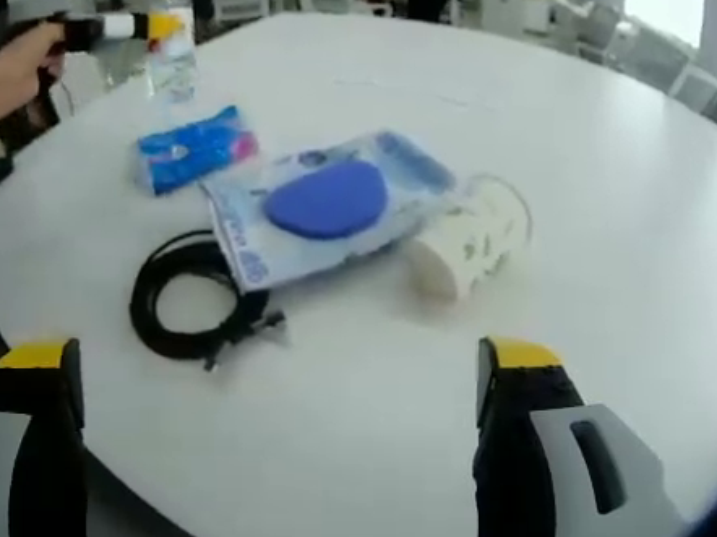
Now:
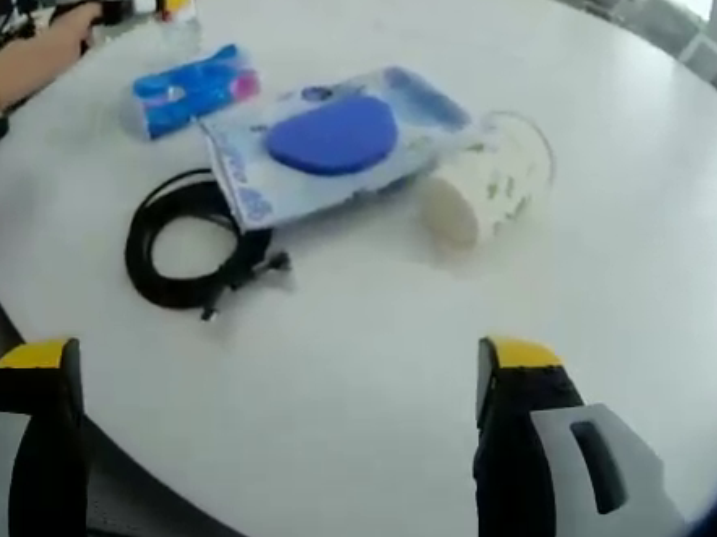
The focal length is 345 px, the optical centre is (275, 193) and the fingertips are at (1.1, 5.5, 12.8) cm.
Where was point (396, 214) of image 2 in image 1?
[385, 274]
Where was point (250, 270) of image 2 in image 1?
[249, 326]
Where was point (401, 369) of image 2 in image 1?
[389, 416]
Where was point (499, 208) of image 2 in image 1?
[477, 267]
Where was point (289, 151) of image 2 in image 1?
[286, 216]
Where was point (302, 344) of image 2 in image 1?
[297, 395]
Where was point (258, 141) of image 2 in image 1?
[257, 205]
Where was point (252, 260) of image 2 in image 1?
[250, 318]
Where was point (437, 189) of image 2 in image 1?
[419, 252]
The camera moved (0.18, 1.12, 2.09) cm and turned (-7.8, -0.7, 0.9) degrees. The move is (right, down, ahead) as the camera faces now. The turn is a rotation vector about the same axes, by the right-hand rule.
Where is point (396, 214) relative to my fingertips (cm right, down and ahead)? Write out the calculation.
Same point in image 1: (385, 274)
Lens distortion: too large to triangulate
Depth ≈ 22.7 cm
Right of the camera ≈ 8.3 cm
Down from the camera ≈ 1.5 cm
Offset = (right, down, depth) - fingertips = (8.3, 1.5, 22.7) - (1.1, 5.5, 12.8) = (7.2, -4.0, 9.9) cm
Is that point where the fingertips would close? no
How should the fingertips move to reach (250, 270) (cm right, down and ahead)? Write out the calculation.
Same point in image 1: (249, 326)
Lens distortion: small
Without the rotation = (249, 326) rotated by (7.8, 0.7, -0.9) degrees = (256, 275)
Shift in x = 256 - 250 = 6 px, too small to triangulate
Depth ≈ 20.0 cm
Right of the camera = (x - centre x) × depth / focal length = (250 - 275) × 20.0 / 345 = -1.4 cm
Down from the camera = (y - centre y) × depth / focal length = (270 - 193) × 20.0 / 345 = 4.5 cm
Offset = (right, down, depth) - fingertips = (-1.4, 4.5, 20.0) - (1.1, 5.5, 12.8) = (-2.5, -1.0, 7.2) cm
Is that point where the fingertips would close? no
